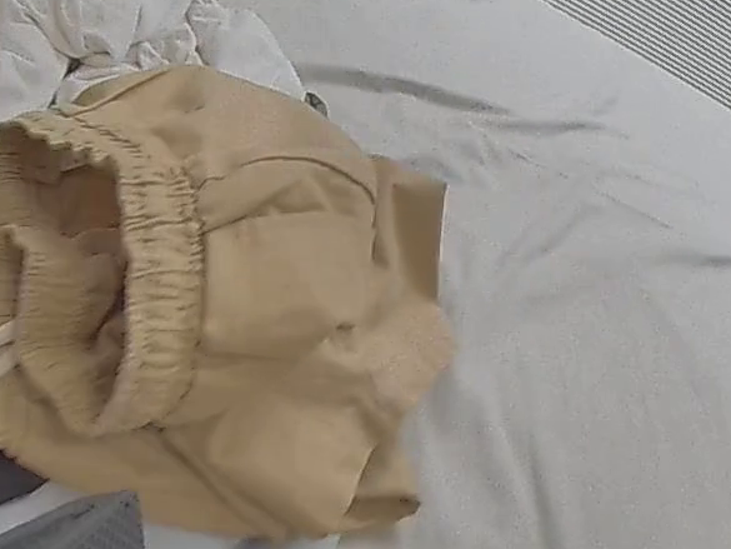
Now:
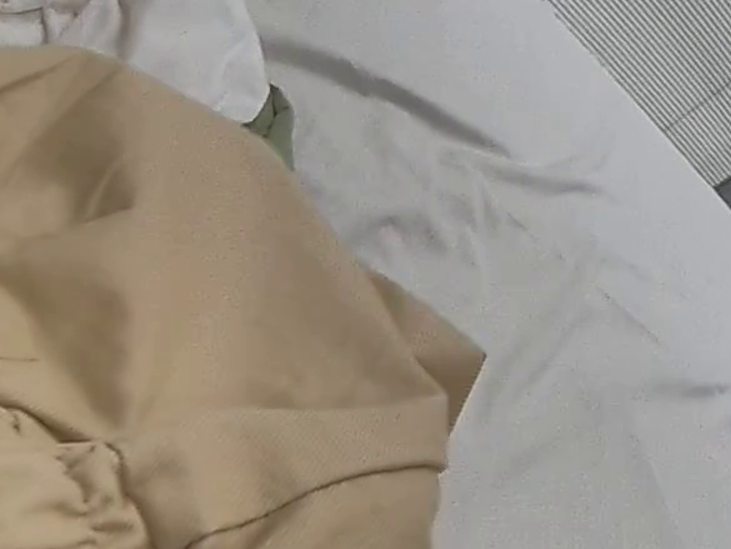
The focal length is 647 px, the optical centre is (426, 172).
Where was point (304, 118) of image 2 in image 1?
[335, 109]
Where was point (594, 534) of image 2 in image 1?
[610, 350]
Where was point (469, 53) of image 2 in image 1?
[464, 49]
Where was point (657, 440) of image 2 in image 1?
[672, 293]
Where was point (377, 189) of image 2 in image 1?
[398, 146]
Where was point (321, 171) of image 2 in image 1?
[355, 140]
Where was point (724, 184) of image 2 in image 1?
out of view
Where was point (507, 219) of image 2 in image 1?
[509, 154]
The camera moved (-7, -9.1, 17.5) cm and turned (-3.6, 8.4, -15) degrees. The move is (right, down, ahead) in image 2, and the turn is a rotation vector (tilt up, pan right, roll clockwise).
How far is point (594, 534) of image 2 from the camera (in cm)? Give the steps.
Match in image 1: (610, 350)
Lens distortion: too large to triangulate
Depth by eye ≈ 37.7 cm
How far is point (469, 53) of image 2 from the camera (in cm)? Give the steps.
Match in image 1: (464, 49)
Lens distortion: small
Without the rotation = (464, 49) rotated by (3.6, -8.4, 15) degrees = (406, 9)
Parallax in x = 406 − 469 = -63 px
Pixels from centre = 406 − 426 = -20 px
Depth = (focal length × move right − pixels from centre × move ahead) / parallax = (647 × (-7) − (-20) × 17.5) / (-63) = (-4529 − (-350)) / (-63) = -4179 / (-63) = 66.3 cm
